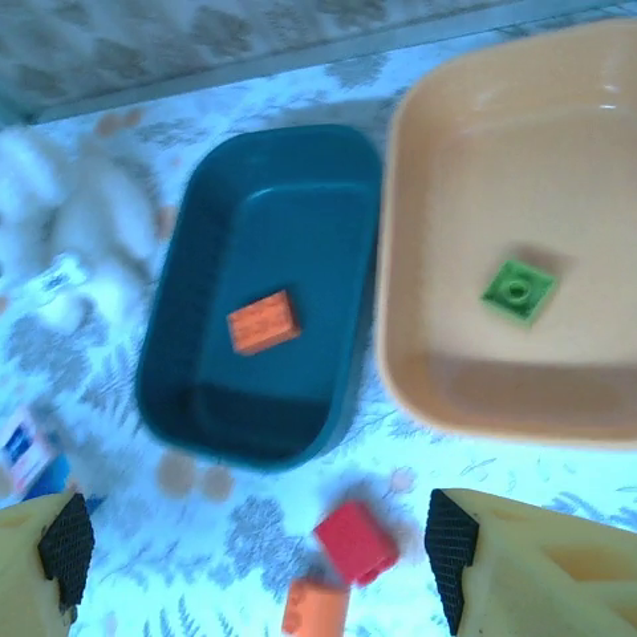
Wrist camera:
**If a printed copy of the photo were rotated by 180 degrees once, where would the small blue-and-pink carton located at (31, 458) be, left or right?**
right

**Where would the teal tub located at (170, 319) land, bottom or top, once the image is given a quarter-turn clockwise?**
top

**Turning the camera which way, right or left, would fail to move the small blue-and-pink carton located at (31, 458) toward the centre of the frame?**
right

